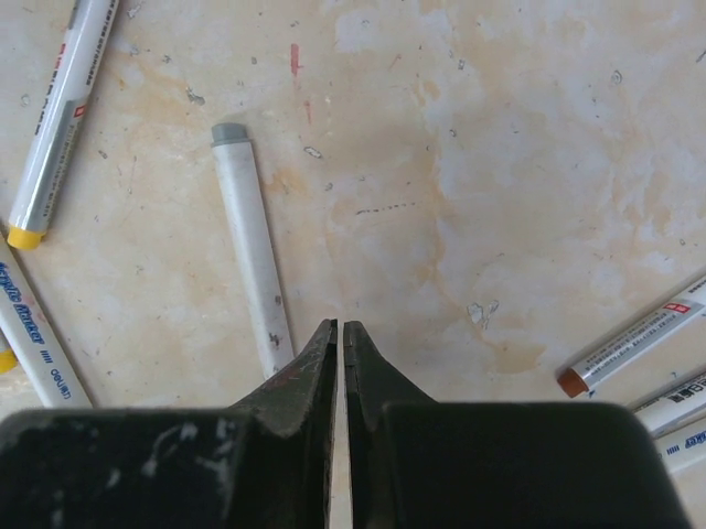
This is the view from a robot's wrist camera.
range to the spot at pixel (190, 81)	0.142 meters
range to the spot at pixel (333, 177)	0.153 meters
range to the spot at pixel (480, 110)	0.149 meters
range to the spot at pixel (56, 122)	0.134 meters
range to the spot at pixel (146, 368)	0.167 meters
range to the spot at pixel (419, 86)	0.146 meters
